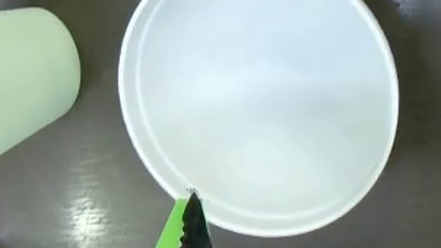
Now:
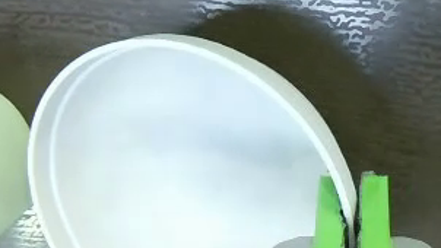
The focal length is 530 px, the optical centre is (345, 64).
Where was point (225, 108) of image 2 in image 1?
[264, 0]
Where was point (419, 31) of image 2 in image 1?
out of view
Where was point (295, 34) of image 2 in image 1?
out of view
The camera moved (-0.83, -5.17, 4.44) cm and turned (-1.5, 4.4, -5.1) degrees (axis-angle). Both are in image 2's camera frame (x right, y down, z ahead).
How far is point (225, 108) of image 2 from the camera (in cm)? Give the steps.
In image 1: (264, 0)
Lens distortion: small
Without the rotation = (264, 0) rotated by (1.5, -4.4, 5.1) degrees = (228, -24)
Shift in y = -24 − 108 = -132 px
Pixels from centre = -24 − 64 = -88 px
Depth = (focal length × move down − pixels from centre × move ahead) ÷ shift = (530 × (-5.17) − (-88) × 4.44) ÷ (-132) = (-2740.1 − (-390.72)) ÷ (-132) = -2349.38 ÷ (-132) = 17.8 cm
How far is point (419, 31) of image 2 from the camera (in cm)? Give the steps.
In image 1: out of view, so can't triangulate
Estimated depth ≈ 17.9 cm
